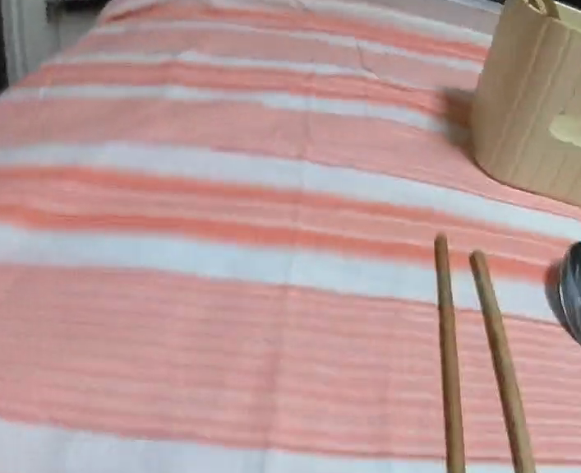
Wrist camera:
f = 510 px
Point column 13, row 41 sits 25 inches from the camera.
The camera sees point column 256, row 18 at a depth of 22 inches.
Point column 322, row 243 is at a depth of 10 inches.
The camera sees point column 526, row 398 at a depth of 8 inches.
